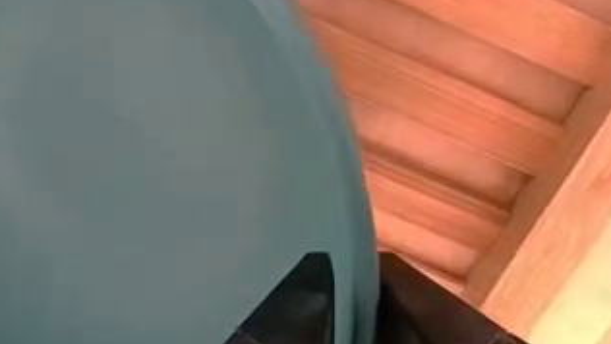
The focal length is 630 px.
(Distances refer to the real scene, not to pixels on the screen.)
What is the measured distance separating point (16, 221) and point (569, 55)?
140 millimetres

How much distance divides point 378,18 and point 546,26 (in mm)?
39

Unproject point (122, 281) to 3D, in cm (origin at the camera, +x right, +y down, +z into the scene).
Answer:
(-4.5, 2.7, 15.3)

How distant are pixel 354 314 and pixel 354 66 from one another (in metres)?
0.080

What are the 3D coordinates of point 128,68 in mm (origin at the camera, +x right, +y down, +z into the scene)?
(-39, -23, 139)

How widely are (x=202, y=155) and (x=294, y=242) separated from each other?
30 mm

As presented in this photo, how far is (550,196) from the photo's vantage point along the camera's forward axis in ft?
0.510

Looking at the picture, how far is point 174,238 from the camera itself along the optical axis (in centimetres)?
15.0

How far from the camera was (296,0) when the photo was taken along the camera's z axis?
15.1cm

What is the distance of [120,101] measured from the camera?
5.66 inches

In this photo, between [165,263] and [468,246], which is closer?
[165,263]

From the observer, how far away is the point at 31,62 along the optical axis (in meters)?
0.141

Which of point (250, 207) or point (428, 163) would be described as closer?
point (250, 207)

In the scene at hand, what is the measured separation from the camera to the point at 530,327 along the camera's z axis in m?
0.170

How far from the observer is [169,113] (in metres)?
0.141

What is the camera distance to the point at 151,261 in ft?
0.499

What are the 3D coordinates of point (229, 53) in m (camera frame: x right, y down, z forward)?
(-0.015, -0.024, 0.126)

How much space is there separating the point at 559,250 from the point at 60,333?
12.5 centimetres

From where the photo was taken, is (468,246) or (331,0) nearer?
(331,0)

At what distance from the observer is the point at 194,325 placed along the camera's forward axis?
146 millimetres

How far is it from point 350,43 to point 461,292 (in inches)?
3.11
